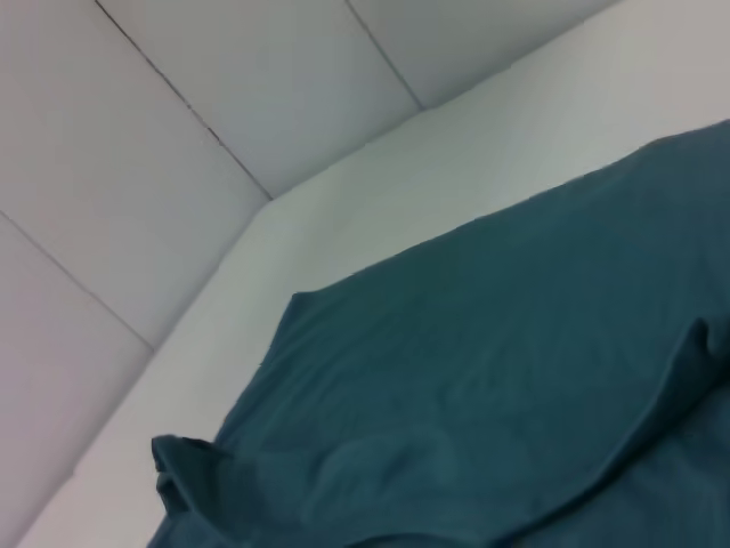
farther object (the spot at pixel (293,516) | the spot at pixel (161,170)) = the spot at pixel (161,170)
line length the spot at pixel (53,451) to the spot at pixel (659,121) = 819mm
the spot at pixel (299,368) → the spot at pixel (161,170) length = 610mm
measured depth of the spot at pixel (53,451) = 915mm
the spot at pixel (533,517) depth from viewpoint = 349mm
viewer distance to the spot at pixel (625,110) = 617mm
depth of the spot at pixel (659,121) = 564mm
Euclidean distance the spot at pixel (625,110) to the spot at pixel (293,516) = 441mm
